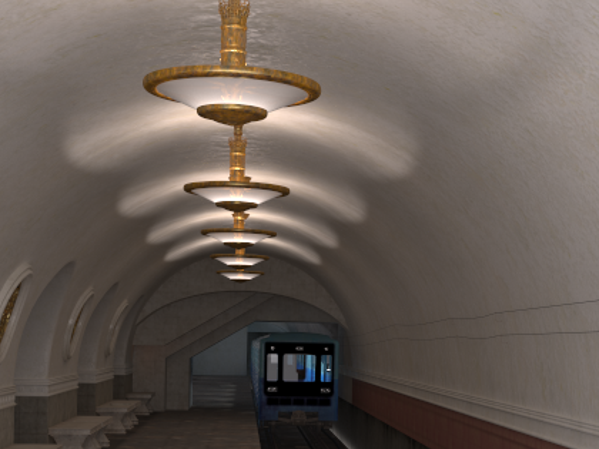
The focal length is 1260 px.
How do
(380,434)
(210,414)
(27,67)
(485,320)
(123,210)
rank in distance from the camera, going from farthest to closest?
(210,414) → (380,434) → (123,210) → (485,320) → (27,67)

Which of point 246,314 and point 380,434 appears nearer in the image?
point 380,434

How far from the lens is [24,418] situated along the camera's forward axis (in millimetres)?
18465

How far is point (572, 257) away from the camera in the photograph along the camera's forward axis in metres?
9.44

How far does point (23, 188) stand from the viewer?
11.8 metres

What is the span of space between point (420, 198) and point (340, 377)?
76.9 ft

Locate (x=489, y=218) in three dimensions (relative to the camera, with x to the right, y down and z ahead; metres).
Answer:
(1.70, -0.05, 11.26)

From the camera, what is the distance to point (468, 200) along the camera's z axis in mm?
11466

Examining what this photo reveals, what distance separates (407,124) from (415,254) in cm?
551

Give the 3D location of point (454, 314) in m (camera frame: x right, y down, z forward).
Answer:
(1.91, 1.11, 15.53)

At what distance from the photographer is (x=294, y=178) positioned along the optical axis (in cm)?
1654

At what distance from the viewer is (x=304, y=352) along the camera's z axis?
3442 centimetres

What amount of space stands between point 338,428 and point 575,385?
27.6 meters

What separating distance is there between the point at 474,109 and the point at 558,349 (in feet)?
9.01

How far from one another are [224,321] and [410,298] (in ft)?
48.0

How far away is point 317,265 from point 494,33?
66.9 feet

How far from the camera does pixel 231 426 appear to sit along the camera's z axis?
26.9 metres

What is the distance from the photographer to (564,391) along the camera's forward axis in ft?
35.1

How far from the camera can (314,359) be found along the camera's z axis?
34.4 m

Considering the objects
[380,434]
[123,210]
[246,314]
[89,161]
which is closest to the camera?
[89,161]

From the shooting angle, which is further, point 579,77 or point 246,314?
point 246,314

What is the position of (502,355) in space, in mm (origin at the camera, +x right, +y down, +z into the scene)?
(2136, 1374, 13140)

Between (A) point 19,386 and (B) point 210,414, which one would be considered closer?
(A) point 19,386
